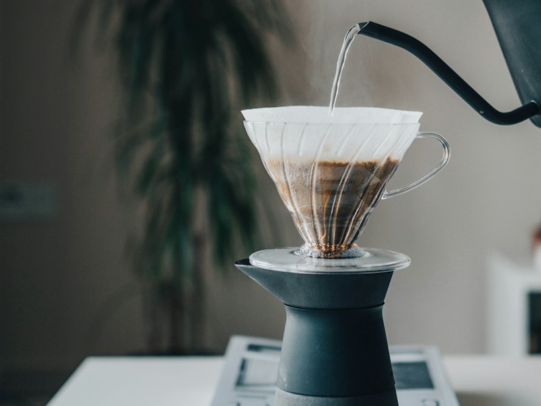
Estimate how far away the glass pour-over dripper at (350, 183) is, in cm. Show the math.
Edge pixels: (253, 144), (448, 144)
Actual size: about 15.5 cm
Size in the image = 448 - 253 = 195 px
Focal length: about 860 px
Distance = focal length * actual size / size in the image = 860 * 15.5 / 195 = 68.4 cm
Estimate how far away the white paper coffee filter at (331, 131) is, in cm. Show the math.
Edge pixels: (246, 131), (418, 133)
Actual size: about 13.4 cm
Size in the image = sqrt((418 - 246)^2 + (133 - 131)^2) = 172 px
Distance = focal length * actual size / size in the image = 860 * 13.4 / 172 = 67.0 cm
